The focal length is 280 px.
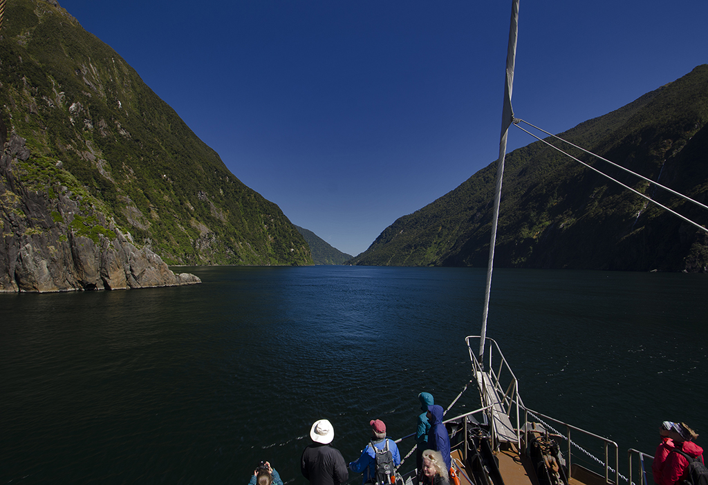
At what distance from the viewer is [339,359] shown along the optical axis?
23656mm

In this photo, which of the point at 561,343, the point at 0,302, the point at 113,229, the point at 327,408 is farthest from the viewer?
the point at 113,229

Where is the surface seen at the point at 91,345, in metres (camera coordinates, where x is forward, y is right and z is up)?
(25.08, -23.12, -9.11)

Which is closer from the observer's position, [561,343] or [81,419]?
[81,419]

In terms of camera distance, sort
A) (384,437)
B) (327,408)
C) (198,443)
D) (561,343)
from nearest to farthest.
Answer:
(384,437) < (198,443) < (327,408) < (561,343)

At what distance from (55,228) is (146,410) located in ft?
208

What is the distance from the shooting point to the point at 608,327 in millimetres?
32844

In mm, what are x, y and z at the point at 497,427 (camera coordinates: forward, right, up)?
(10156, 5120, -6600)

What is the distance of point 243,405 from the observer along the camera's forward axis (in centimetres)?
1616

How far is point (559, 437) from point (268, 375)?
17.2 meters

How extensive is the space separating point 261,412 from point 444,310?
117 feet

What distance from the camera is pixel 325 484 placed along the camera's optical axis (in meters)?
6.11

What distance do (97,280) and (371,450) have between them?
76.1 meters

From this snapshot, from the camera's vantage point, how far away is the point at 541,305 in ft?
157

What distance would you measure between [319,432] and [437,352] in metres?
21.8

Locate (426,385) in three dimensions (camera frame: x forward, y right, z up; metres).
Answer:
(18.75, 4.76, -9.45)

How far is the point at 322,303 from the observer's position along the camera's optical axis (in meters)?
53.8

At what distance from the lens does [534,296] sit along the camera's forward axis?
58406mm

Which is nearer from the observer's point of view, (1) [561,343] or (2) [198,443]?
(2) [198,443]

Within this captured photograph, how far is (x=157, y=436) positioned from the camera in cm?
1310

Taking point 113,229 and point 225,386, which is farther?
point 113,229

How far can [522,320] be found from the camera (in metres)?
36.8

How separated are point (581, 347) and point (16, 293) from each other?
288ft
